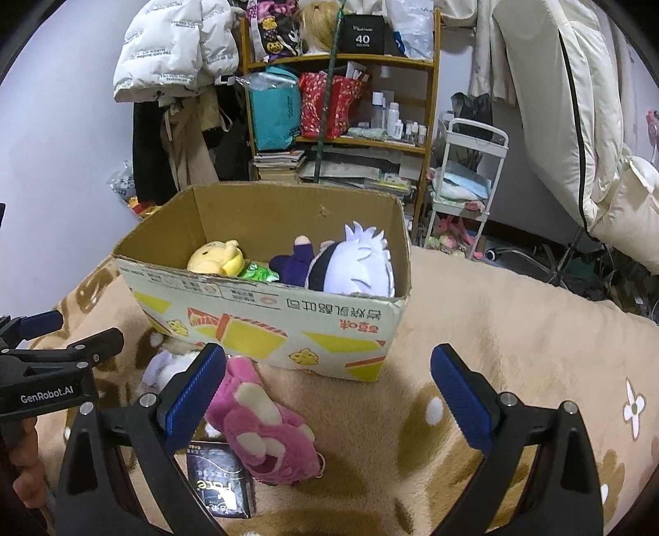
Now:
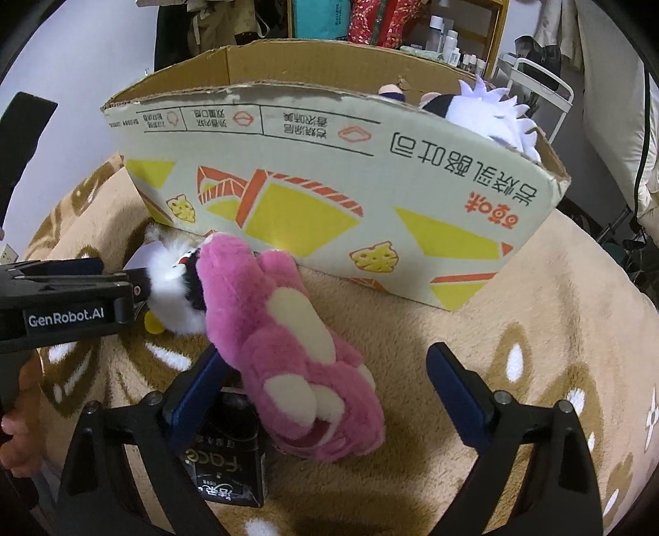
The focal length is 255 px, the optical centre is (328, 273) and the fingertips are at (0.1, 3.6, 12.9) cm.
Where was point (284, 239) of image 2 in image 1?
[248, 348]
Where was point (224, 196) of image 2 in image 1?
[206, 324]
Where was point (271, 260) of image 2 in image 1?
[236, 366]
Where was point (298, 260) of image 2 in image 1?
[259, 360]
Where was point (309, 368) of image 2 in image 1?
[262, 428]
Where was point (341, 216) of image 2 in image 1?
[276, 337]
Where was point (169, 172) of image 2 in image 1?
[168, 306]
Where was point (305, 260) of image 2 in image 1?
[264, 360]
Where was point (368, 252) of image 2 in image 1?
[299, 354]
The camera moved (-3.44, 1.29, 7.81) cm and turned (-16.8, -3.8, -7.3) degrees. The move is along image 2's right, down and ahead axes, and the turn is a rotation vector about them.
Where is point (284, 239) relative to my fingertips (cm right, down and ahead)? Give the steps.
Match in image 1: (248, 348)
Lens distortion: too large to triangulate
Depth by eye ≈ 14.0 cm
Right of the camera = (x - centre x) * depth / focal length = (284 - 328) * 14.0 / 255 = -2.4 cm
Down from the camera = (y - centre y) * depth / focal length = (239 - 273) * 14.0 / 255 = -1.9 cm
Offset = (right, down, depth) - fingertips = (-2.4, -1.9, 14.0) - (0.1, 3.6, 12.9) = (-2.5, -5.5, 1.1) cm
Is that point where the fingertips would close? no
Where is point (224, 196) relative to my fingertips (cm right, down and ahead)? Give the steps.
Match in image 1: (206, 324)
Lens distortion: too large to triangulate
Depth by eye ≈ 12.3 cm
Right of the camera ≈ -5.6 cm
Down from the camera ≈ -4.1 cm
Offset = (right, down, depth) - fingertips = (-5.6, -4.1, 12.3) - (0.1, 3.6, 12.9) = (-5.7, -7.7, -0.6) cm
Is that point where the fingertips would close? no
